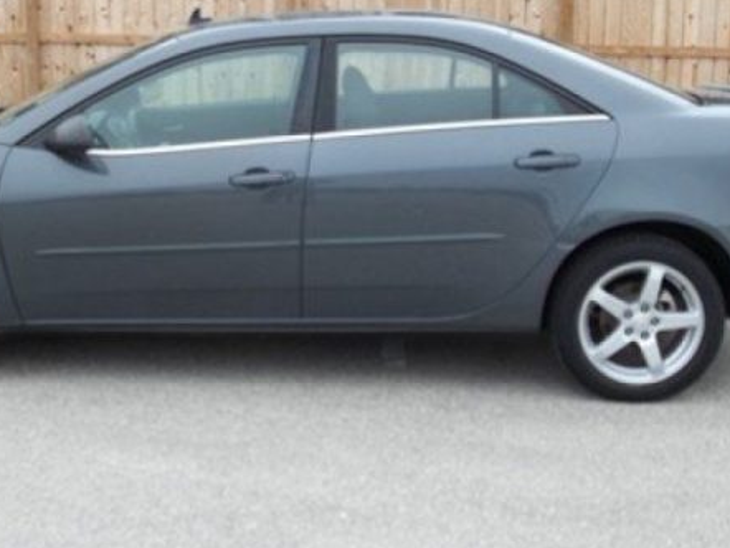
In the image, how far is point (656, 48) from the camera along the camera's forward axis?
40.5 ft

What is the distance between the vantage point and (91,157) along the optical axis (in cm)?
476

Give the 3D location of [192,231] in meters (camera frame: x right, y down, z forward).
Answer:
(-0.68, -0.17, 4.75)

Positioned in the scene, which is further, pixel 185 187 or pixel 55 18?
pixel 55 18

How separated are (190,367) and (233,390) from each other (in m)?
0.36

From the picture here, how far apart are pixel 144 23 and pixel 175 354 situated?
7845 mm

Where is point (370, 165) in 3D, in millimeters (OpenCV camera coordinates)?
(22, -423, 4760)

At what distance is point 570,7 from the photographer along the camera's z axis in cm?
1222

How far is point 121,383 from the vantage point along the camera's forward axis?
16.4 ft

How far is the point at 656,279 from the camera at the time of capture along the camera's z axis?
4836mm

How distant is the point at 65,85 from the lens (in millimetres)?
5052

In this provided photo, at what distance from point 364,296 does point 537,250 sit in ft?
2.30

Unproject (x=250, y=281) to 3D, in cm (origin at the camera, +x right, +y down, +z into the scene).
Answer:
(-46, 3, 481)

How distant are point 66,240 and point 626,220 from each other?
219cm

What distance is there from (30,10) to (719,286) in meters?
9.33

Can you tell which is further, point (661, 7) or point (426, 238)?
point (661, 7)

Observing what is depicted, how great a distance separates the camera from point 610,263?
4835 millimetres

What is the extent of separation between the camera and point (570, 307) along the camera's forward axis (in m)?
4.87

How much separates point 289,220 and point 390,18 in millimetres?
959

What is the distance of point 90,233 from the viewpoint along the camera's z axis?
4739 mm

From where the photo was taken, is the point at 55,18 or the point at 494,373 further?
the point at 55,18
